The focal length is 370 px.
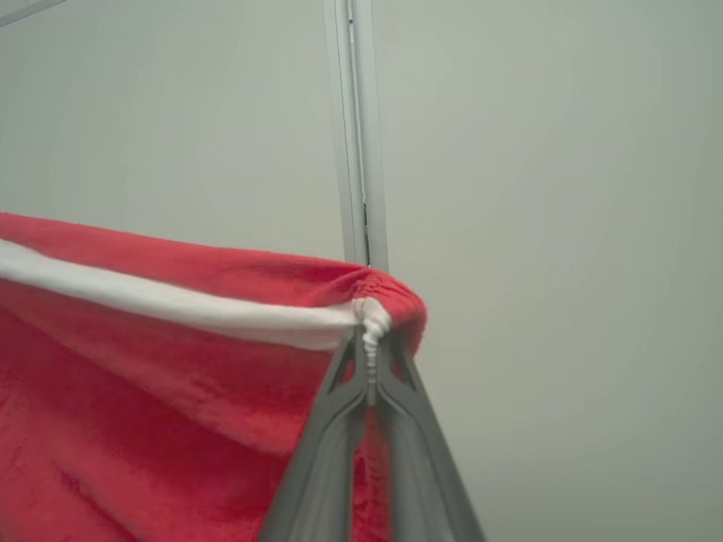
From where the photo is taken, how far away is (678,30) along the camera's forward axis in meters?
0.486

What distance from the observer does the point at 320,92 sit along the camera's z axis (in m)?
0.634

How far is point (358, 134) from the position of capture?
619 millimetres

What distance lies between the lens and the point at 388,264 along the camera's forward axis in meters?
0.605

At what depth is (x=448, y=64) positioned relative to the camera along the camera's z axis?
0.573 m

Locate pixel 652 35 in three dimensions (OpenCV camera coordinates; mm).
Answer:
(385, -313, 496)

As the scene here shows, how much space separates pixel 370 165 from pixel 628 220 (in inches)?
15.11

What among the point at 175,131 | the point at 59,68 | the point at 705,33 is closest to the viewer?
the point at 705,33

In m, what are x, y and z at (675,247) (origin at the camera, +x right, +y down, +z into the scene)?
(0.428, -0.033, 0.497)

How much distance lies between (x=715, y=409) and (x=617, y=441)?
135mm

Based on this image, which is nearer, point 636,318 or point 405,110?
point 636,318

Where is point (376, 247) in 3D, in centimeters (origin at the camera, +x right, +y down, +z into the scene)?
(2.4, -3.8, 61.5)

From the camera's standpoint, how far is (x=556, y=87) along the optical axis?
20.96 inches

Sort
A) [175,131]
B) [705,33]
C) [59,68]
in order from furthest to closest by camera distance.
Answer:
[59,68]
[175,131]
[705,33]

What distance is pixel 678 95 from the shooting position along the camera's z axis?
1.604 feet

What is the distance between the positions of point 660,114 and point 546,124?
143 mm

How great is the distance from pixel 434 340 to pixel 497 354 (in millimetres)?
98

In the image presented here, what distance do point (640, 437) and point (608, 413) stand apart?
0.055 metres

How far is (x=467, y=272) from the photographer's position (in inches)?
22.54

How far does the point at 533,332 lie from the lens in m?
0.548

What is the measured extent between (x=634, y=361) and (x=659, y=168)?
10.57 inches

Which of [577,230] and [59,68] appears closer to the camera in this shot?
[577,230]

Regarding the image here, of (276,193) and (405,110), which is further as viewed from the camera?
(276,193)
